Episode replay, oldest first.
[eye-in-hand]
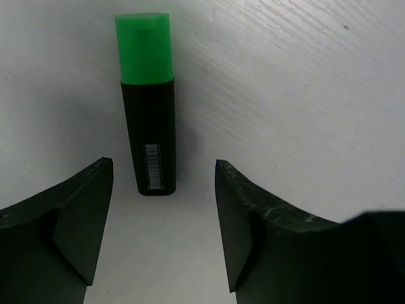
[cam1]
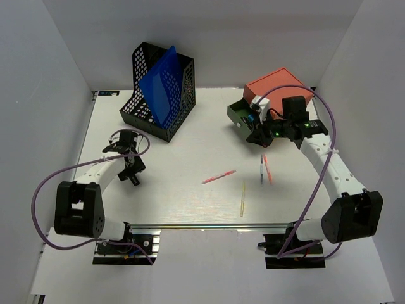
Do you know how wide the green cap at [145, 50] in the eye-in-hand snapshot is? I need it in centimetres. Approx. 2.6 centimeters.
